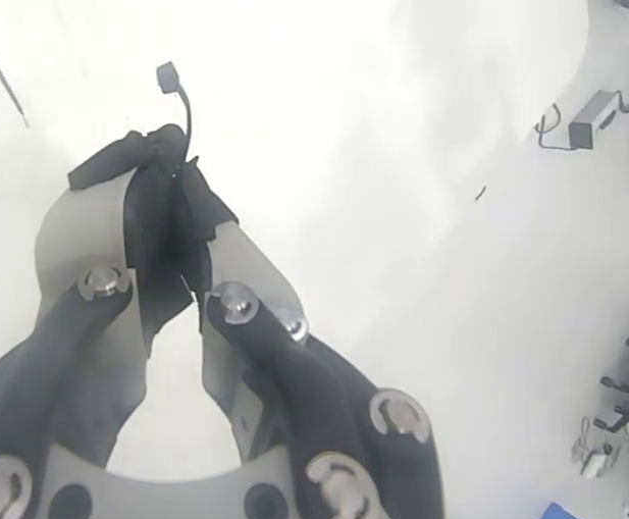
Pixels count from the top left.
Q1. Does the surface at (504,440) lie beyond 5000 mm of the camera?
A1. no

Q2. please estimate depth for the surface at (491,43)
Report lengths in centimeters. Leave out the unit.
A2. 42.5

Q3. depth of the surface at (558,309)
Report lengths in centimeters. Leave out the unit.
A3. 270.4

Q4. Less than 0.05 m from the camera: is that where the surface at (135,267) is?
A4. no

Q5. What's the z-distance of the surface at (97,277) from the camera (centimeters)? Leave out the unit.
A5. 8.6

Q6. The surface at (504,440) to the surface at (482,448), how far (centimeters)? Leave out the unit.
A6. 19.3

